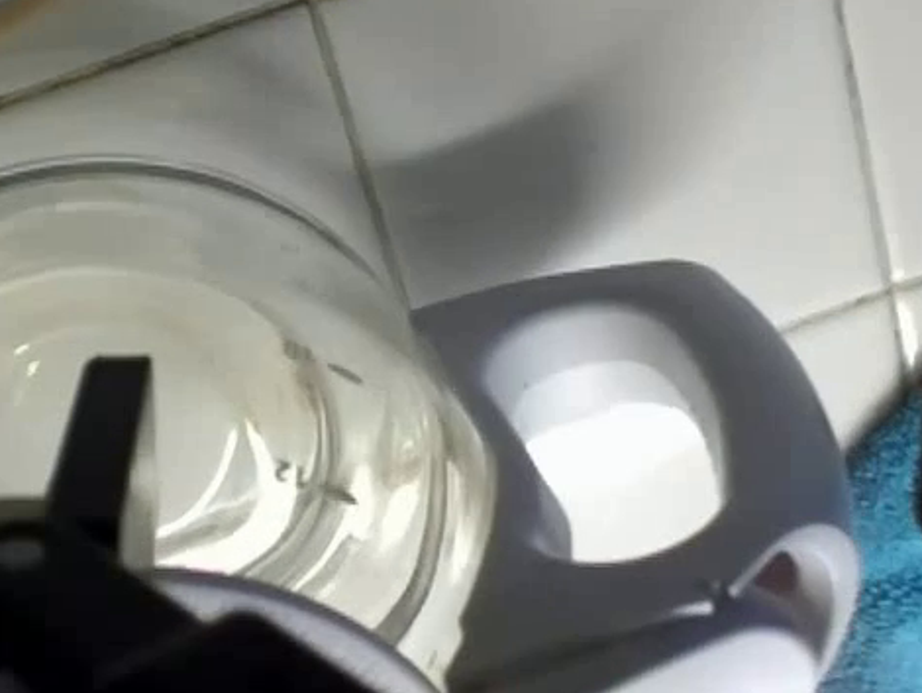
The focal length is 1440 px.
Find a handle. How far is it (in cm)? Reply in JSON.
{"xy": [556, 338], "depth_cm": 28.8}
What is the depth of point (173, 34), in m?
0.301
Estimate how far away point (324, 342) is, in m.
0.294
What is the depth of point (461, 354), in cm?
28.4
